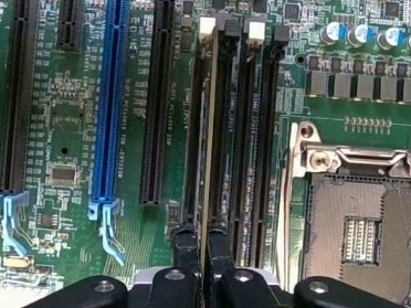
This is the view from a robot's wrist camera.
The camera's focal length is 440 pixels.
Find the depth of the green motherboard near <64, 181>. In centimeters, please.
Answer: 19.0 cm
How far is the ram near <206, 115> from me, looking through this camera in centimeters?
Answer: 19.1 cm
Report the depth value at the surface at <335, 268>. In centimeters, please.
Answer: 20.3 cm
what is distance between the green motherboard near <64, 181> and the silver-framed square processor socket near <363, 225>
In centimeters, please.
Answer: 13.5 cm
Looking at this photo, what's the depth of the silver-framed square processor socket near <363, 225> in centimeters?
Answer: 20.4 cm
